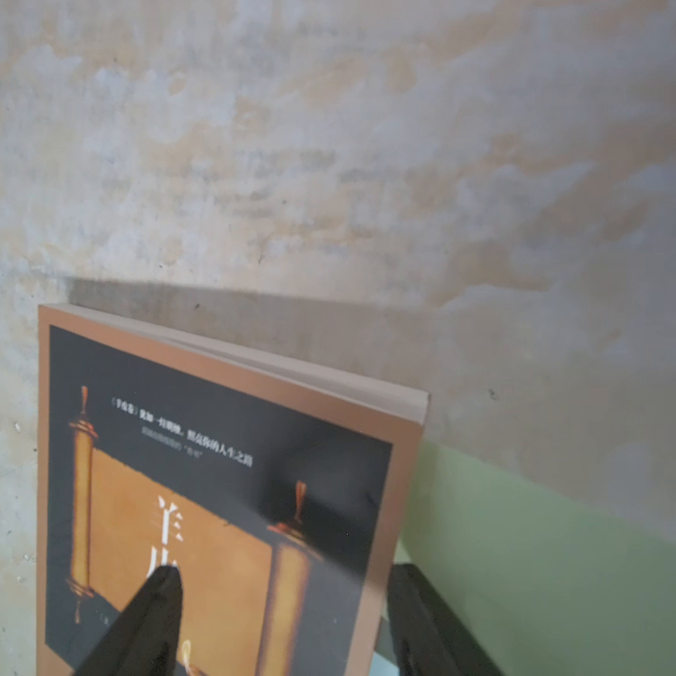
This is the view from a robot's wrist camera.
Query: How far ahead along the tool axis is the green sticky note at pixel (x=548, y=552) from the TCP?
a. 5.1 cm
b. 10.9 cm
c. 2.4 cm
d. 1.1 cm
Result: d. 1.1 cm
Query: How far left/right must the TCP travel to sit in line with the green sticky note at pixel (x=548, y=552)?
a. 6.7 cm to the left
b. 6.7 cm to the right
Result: b. 6.7 cm to the right
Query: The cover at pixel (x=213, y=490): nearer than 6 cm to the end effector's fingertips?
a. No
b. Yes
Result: b. Yes
